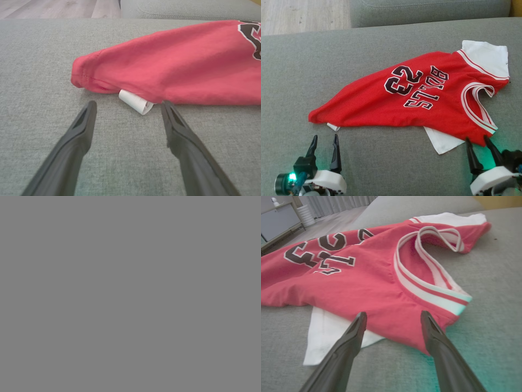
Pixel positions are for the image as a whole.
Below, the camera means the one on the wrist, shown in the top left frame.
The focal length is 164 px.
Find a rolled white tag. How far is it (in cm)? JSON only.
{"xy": [136, 101], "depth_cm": 14.1}
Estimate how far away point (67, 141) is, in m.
0.073
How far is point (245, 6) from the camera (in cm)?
57.6
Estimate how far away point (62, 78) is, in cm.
17.4
